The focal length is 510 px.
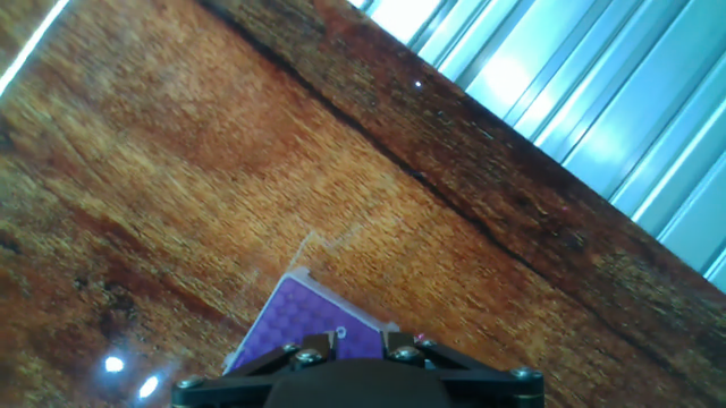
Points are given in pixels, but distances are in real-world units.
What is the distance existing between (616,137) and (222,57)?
26.5 centimetres

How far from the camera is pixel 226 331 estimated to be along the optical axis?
13.50 inches

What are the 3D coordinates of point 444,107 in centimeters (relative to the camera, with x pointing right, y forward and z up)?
(5.1, 33.8, 6.1)

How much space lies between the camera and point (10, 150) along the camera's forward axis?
347 millimetres

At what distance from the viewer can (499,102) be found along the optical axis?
0.338 meters

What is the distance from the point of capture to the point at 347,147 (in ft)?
1.117

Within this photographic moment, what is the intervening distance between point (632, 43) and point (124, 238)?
0.360m

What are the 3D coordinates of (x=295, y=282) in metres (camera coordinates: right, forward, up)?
(-0.041, 0.297, -0.048)

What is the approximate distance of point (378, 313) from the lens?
33.9 centimetres

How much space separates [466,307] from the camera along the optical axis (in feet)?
1.108

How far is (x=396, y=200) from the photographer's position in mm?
339

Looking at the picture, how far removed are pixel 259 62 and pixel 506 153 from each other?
0.574 feet

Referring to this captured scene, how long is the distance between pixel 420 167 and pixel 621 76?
0.470 ft

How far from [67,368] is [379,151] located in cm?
25.6

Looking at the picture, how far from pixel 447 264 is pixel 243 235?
137 mm

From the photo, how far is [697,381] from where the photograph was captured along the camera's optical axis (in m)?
0.333

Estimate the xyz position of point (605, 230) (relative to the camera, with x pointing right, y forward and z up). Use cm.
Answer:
(15.6, 33.5, -2.0)

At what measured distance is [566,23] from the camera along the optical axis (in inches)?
13.29
